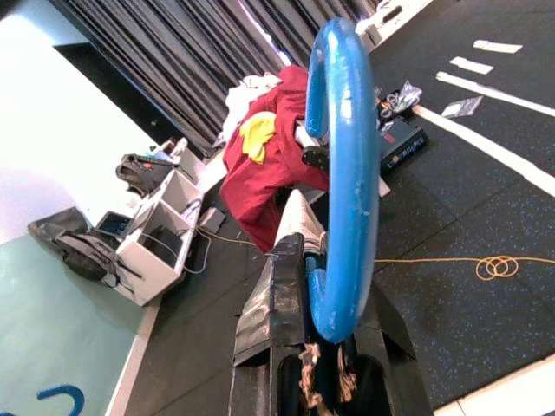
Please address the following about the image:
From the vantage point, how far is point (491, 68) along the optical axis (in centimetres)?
141.7

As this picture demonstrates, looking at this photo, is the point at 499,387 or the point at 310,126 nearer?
the point at 310,126

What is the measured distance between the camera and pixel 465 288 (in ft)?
2.92

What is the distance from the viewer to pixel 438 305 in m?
0.91

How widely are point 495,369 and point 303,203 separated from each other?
833mm

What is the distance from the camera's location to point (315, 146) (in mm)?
1014

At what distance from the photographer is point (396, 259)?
3.624 ft

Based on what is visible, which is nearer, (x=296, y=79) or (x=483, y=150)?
(x=483, y=150)

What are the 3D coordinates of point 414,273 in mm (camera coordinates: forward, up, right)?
(1022, -202, 403)

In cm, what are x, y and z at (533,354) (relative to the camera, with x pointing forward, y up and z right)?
(70.5, -30.2, 51.8)

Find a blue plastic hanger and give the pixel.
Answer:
(346, 173)

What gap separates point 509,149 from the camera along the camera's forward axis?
1.08 meters

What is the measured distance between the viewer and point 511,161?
1.04 metres

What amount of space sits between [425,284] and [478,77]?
0.98 m

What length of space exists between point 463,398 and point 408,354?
0.86 m

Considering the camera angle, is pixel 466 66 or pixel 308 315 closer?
pixel 308 315

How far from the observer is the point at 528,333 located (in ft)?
2.40

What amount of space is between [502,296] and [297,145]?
690 mm
